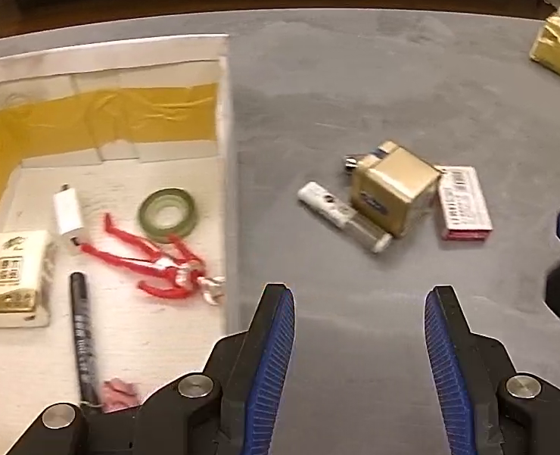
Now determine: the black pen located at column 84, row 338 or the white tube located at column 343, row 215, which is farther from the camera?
The white tube
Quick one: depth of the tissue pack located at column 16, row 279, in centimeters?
About 30.4 centimeters
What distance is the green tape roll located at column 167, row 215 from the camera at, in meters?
About 0.365 meters
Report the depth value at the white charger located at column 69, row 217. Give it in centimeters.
About 33.3 centimeters
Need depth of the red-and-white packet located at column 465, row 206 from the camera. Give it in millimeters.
About 351 millimeters
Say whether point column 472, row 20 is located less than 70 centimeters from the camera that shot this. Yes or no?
Yes
